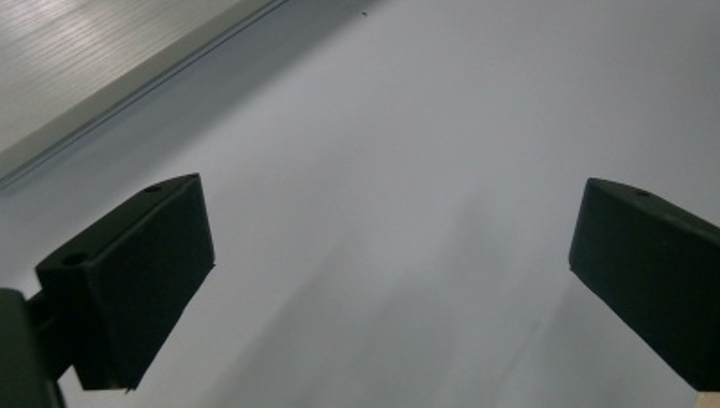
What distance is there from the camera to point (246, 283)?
0.14 meters

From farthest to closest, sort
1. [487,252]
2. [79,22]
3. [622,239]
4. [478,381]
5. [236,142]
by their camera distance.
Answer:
[79,22]
[236,142]
[487,252]
[478,381]
[622,239]

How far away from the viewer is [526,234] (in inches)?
5.53

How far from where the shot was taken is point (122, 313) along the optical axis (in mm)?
65

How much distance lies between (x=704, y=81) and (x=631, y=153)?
0.209 feet

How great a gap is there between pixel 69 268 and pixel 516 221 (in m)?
0.13

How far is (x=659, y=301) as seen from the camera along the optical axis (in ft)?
0.22

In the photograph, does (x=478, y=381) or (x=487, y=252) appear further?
(x=487, y=252)

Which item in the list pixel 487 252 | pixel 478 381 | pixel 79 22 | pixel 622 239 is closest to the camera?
pixel 622 239

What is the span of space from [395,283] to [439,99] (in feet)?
0.30

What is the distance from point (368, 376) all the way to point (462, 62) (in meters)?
0.15

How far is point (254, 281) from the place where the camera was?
13.6cm

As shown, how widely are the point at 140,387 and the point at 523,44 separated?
0.22 metres

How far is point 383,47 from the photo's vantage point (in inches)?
7.81

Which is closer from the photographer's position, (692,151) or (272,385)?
(272,385)

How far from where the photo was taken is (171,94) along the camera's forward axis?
0.613ft

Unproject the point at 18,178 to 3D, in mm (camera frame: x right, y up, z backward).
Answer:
(-143, 11, -164)

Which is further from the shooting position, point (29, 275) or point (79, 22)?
point (79, 22)

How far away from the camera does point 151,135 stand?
0.17 metres

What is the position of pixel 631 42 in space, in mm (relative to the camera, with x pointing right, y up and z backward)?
(137, 82, -194)

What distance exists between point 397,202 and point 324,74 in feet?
0.27

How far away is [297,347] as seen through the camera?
0.12 metres

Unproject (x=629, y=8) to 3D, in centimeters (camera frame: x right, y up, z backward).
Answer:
(14.7, 10.7, -20.8)
